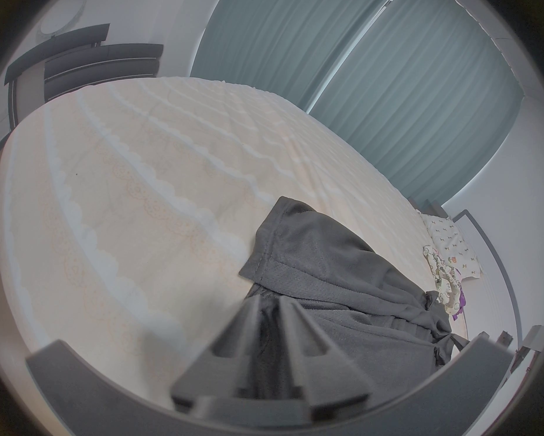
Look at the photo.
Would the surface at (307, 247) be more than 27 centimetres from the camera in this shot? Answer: no
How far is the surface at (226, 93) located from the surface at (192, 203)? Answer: 51 centimetres
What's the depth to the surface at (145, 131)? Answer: 15 centimetres
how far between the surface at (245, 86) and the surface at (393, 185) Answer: 163 centimetres
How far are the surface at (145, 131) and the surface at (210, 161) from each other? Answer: 11 centimetres
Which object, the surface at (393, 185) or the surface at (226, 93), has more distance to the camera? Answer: the surface at (393, 185)
